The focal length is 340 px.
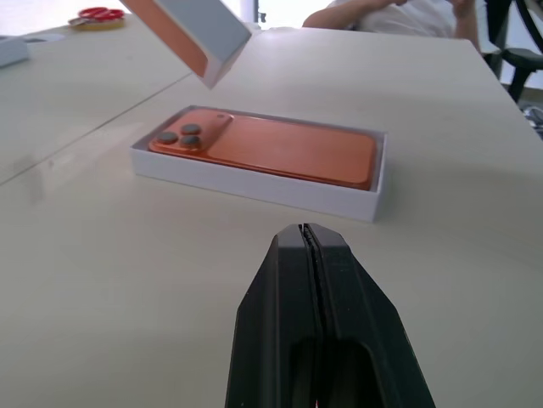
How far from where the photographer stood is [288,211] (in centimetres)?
22.1

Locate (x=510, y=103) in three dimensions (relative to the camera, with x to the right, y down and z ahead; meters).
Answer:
(0.276, -0.118, 0.387)

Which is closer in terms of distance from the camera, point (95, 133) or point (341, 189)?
point (341, 189)

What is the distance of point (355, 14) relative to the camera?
0.89m

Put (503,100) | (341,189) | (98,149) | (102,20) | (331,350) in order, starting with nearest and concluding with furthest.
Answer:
(331,350)
(341,189)
(98,149)
(503,100)
(102,20)

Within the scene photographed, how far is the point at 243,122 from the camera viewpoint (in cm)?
27.4

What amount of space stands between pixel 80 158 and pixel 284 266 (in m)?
0.27

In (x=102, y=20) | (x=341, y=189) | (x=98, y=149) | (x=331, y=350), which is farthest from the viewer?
(x=102, y=20)

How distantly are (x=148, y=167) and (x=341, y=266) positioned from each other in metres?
0.21

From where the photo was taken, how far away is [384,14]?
0.88 m

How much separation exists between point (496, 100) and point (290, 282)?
43.8 cm

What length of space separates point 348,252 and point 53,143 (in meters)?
0.31

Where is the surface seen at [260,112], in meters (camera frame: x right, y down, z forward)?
(-0.014, -0.095, 0.346)

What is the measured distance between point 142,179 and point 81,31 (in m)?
0.60

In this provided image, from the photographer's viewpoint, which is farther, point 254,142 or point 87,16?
point 87,16

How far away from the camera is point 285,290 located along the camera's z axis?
0.213 feet

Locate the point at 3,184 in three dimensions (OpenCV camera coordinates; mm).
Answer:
(-201, -15, 246)

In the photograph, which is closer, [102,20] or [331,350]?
[331,350]

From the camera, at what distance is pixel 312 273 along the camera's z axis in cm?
7.0

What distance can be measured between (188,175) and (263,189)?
2.19 inches

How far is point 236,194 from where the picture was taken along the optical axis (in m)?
0.23

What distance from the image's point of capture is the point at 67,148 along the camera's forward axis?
288 millimetres

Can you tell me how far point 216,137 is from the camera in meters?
0.25
